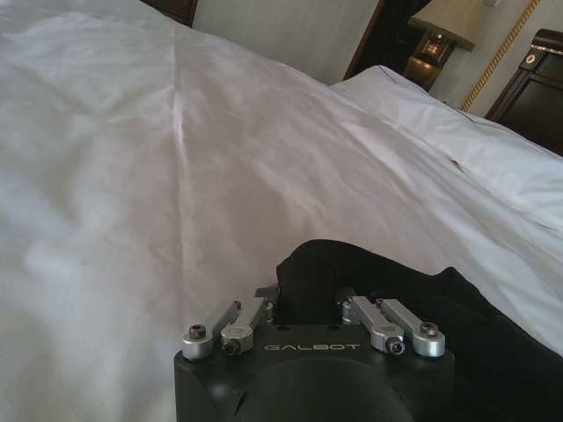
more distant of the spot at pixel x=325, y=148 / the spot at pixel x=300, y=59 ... the spot at pixel x=300, y=59
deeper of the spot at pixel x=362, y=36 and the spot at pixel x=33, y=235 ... the spot at pixel x=362, y=36
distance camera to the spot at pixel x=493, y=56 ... 203 cm
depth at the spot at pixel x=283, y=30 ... 303 cm
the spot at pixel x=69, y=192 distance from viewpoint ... 23 cm
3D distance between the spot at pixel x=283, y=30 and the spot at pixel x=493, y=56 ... 174 cm
